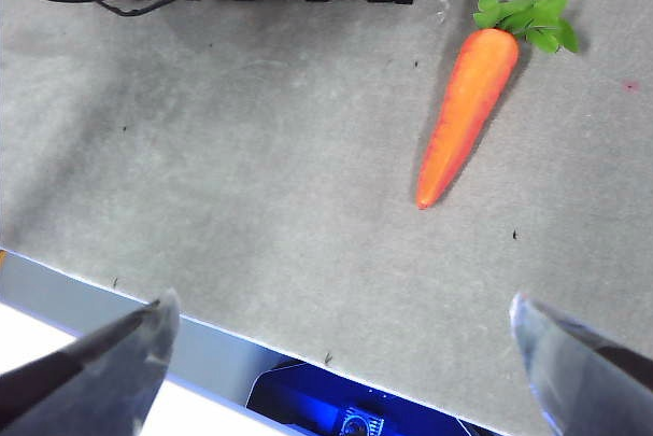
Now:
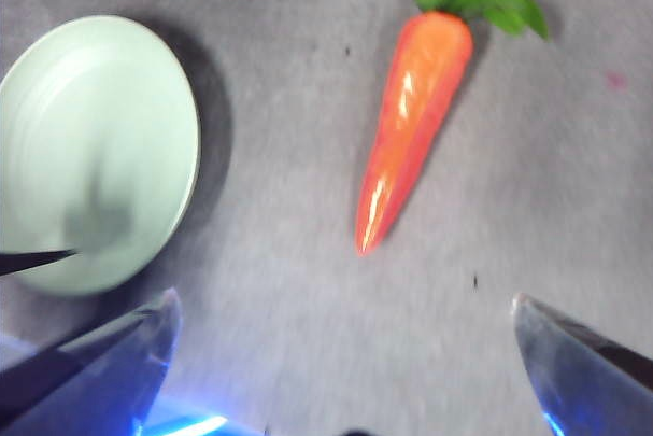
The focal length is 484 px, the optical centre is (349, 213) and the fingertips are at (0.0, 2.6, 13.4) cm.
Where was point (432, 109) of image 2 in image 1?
[486, 99]
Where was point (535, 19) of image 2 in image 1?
[567, 40]
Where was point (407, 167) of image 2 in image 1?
[463, 141]
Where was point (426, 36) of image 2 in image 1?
[484, 43]
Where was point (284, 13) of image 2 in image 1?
[367, 37]
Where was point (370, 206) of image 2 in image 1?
[430, 171]
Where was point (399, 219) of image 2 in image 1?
[452, 185]
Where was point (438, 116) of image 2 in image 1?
[489, 105]
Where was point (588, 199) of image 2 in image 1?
[608, 170]
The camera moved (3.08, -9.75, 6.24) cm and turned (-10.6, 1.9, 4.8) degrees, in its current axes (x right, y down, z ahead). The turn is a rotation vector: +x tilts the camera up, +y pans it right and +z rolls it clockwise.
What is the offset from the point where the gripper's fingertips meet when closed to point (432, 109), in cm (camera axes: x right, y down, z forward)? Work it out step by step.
Same point in image 1: (486, 99)
Lens distortion: small
Without the rotation = (486, 99) rotated by (10.6, -1.9, -4.8) degrees = (463, -11)
Shift in y = -11 - 109 = -120 px
Pixels from centre = -11 - 213 = -224 px
Depth = (focal length * move down - pixels from centre * move ahead) / shift = (484 * (-9.75) - (-224) * 6.24) / (-120) = (-4719 - (-1397.76)) / (-120) = -3321.24 / (-120) = 27.7 cm
Right of the camera = (x - centre x) * depth / focal length = (432 - 349) * 27.7 / 484 = 4.8 cm
Down from the camera = (y - centre y) * depth / focal length = (109 - 213) * 27.7 / 484 = -6.0 cm
Offset = (right, down, depth) - fingertips = (4.8, -6.0, 27.7) - (0.0, 2.6, 13.4) = (4.8, -8.6, 14.3) cm
Between the fingers? no
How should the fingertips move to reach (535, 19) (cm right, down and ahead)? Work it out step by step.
Same point in image 1: (567, 40)
Lens distortion: small
Without the rotation = (567, 40) rotated by (10.6, -1.9, -4.8) degrees = (547, -85)
Shift in y = -85 - 19 = -104 px
Pixels from centre = -85 - 213 = -298 px
Depth = (focal length * move down - pixels from centre * move ahead) / shift = (484 * (-9.75) - (-298) * 6.24) / (-104) = (-4719 - (-1859.52)) / (-104) = -2859.48 / (-104) = 27.5 cm
Right of the camera = (x - centre x) * depth / focal length = (535 - 349) * 27.5 / 484 = 10.6 cm
Down from the camera = (y - centre y) * depth / focal length = (19 - 213) * 27.5 / 484 = -11.0 cm
Offset = (right, down, depth) - fingertips = (10.6, -11.0, 27.5) - (0.0, 2.6, 13.4) = (10.6, -13.6, 14.1) cm
Between the fingers? no
